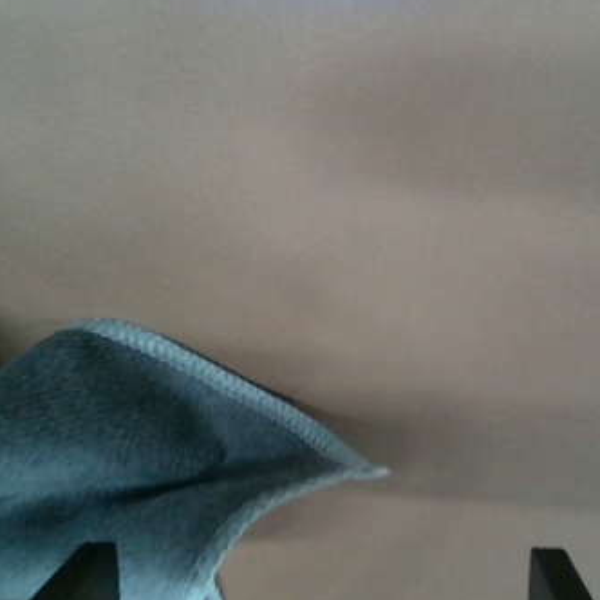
gripper advance to level with the towel located at 29,468	0.4 inches.
the towel located at 29,468 alignment move from the tool axis	Left by 3.0 inches and up by 0.7 inches.
